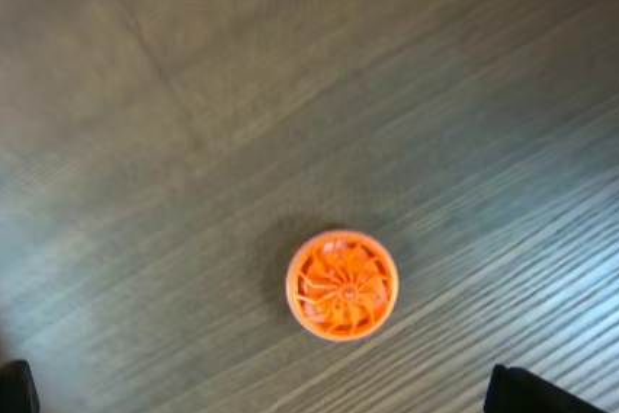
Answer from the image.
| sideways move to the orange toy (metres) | right: 0.03 |
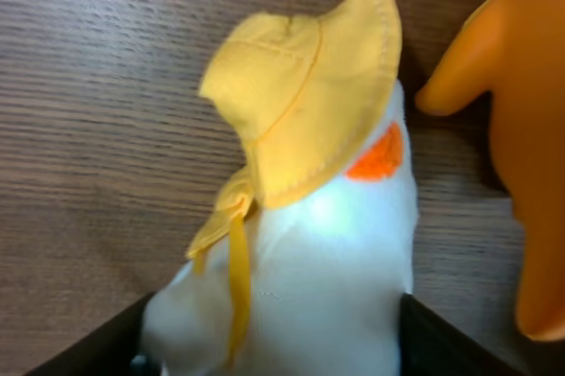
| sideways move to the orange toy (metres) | right: 0.06 |
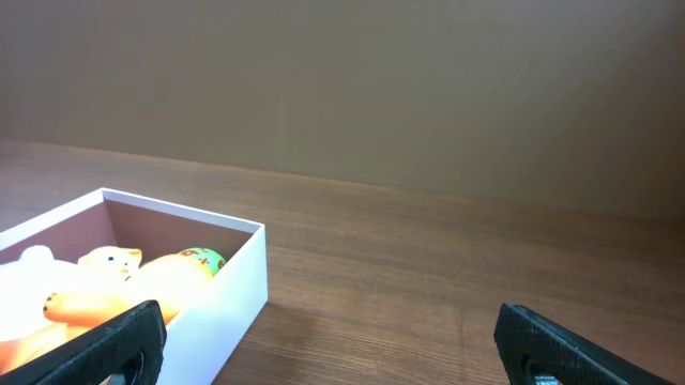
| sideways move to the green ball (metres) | left: 0.13 |
